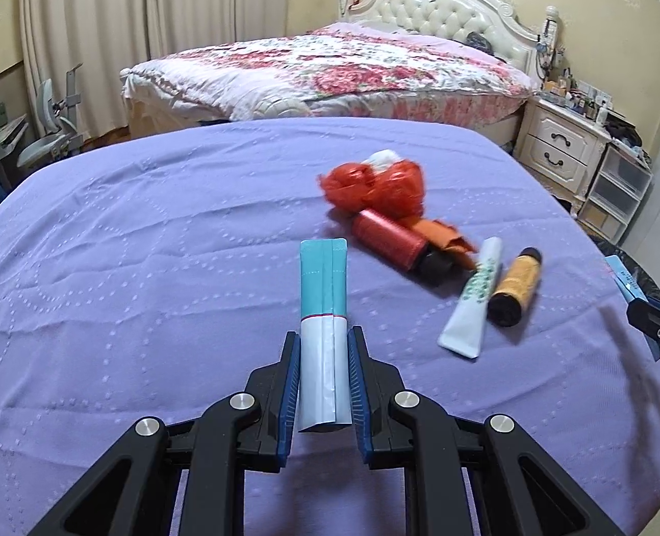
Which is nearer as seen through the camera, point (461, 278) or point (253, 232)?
point (461, 278)

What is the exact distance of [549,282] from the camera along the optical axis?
0.197 meters

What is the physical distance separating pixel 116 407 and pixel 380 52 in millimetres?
1516

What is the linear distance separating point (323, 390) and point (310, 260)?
6.5 cm

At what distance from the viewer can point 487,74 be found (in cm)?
106.9

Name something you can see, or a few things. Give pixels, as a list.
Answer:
- blue sachet [625,278]

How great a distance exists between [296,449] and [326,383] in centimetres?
4.6

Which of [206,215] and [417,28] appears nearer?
[206,215]

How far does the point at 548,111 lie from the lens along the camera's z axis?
4.123ft

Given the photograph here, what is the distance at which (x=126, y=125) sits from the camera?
2.085 meters

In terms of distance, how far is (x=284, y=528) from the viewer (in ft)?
0.317

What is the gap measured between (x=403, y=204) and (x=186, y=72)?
900mm

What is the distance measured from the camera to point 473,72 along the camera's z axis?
1028 millimetres

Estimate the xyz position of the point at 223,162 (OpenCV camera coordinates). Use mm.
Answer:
(-113, -111, 305)

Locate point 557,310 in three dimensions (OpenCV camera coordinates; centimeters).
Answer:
(16.2, 3.1, 17.8)

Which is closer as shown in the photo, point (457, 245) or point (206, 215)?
point (457, 245)

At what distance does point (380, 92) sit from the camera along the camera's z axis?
651 millimetres

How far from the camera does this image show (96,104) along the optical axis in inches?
69.66
